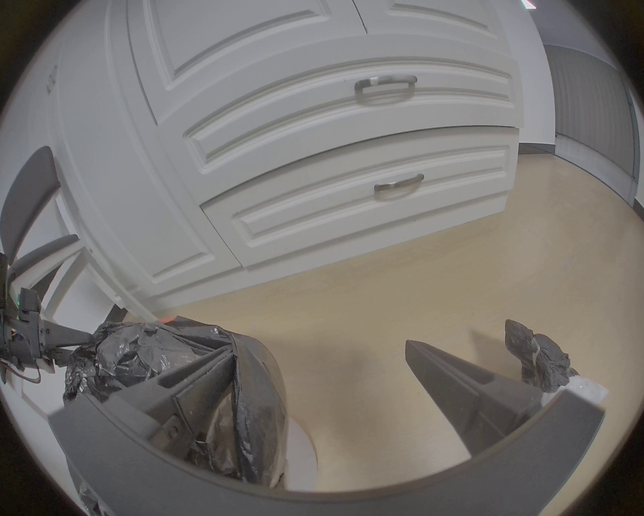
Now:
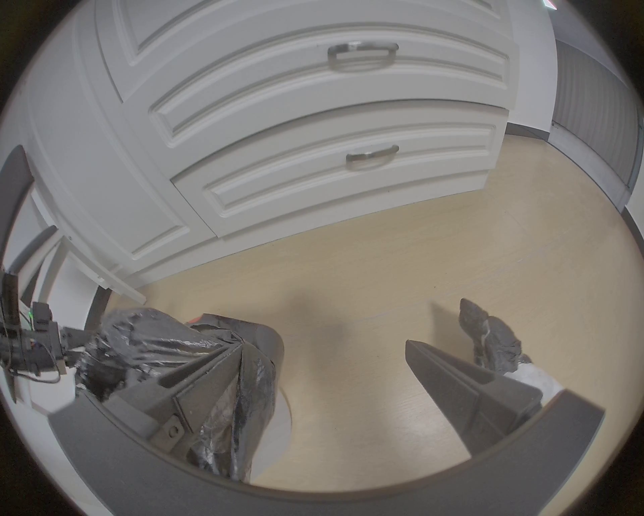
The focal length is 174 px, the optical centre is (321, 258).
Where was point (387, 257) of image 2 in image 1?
[420, 286]
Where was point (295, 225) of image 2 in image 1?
[322, 257]
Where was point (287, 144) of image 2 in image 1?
[317, 175]
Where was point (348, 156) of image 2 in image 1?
[376, 186]
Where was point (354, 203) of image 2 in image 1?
[381, 233]
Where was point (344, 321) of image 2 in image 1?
[378, 356]
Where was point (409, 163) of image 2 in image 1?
[433, 191]
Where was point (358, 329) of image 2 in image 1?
[395, 364]
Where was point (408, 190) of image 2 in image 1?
[433, 218]
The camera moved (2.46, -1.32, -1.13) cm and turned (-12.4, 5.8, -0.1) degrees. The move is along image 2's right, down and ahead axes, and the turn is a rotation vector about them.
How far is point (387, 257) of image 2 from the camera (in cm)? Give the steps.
Match in image 1: (420, 286)
Lens distortion: too large to triangulate
Estimated depth ≈ 36.0 cm
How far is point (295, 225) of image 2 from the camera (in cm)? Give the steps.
Match in image 1: (322, 257)
Lens distortion: small
Corrected for the turn = (322, 257) rotated by (12.4, -5.8, 0.1) degrees = (304, 219)
Disparity in x = 304 - 295 = 9 px, too small to triangulate
Estimated depth ≈ 43.5 cm
